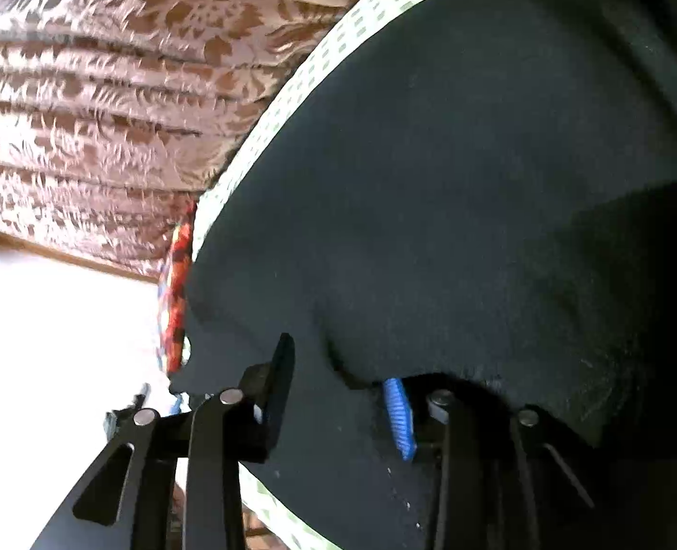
### Tell me how far into the scene the point at x=167, y=228 sits, measured from the camera. Give it in m.
roughly 0.808m

### What's the z-distance of the point at x=106, y=149 from the camera? Give it in m.
roughly 0.415m

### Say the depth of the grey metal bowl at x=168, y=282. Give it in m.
This photo doesn't show any grey metal bowl.

### Do you have the sheet in sight?
yes

